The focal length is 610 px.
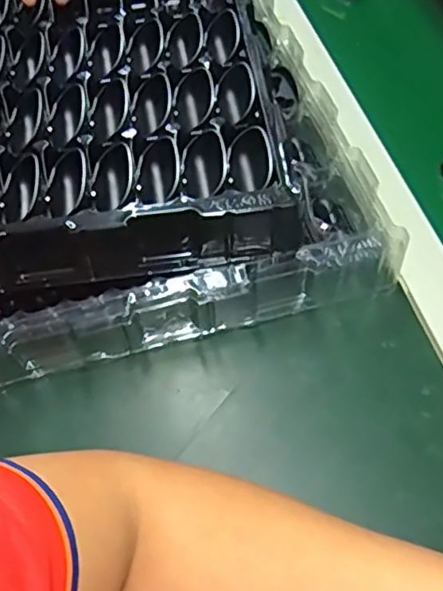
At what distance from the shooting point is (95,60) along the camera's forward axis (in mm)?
506

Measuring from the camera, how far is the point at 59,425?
16.16 inches

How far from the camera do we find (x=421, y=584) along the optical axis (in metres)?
0.28

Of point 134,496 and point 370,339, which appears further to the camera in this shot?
point 370,339

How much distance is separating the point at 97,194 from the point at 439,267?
250mm

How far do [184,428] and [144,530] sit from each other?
0.12 metres

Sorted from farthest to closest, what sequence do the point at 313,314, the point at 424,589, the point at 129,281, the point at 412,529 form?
the point at 313,314, the point at 129,281, the point at 412,529, the point at 424,589

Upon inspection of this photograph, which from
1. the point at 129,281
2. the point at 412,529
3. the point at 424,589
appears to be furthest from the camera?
the point at 129,281

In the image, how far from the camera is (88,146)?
428 millimetres

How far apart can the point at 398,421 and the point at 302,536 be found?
138 millimetres

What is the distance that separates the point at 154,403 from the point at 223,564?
148 millimetres

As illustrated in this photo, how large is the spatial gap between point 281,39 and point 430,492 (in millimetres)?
395

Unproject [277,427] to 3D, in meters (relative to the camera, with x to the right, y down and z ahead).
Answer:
(0.037, 0.086, 0.393)

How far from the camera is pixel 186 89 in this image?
1.578 feet

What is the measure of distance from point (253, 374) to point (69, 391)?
129mm

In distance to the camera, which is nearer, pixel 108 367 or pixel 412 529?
pixel 412 529

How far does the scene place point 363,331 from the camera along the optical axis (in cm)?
43.0

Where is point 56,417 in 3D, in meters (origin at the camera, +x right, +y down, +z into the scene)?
(-0.114, 0.085, 0.412)

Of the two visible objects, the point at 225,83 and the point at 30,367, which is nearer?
the point at 30,367

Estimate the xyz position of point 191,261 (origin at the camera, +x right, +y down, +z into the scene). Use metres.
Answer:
(-0.020, -0.022, 0.402)

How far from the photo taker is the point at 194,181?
0.43 m

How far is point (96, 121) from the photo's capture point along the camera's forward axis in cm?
46.9

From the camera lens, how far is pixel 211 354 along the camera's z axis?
0.43 meters
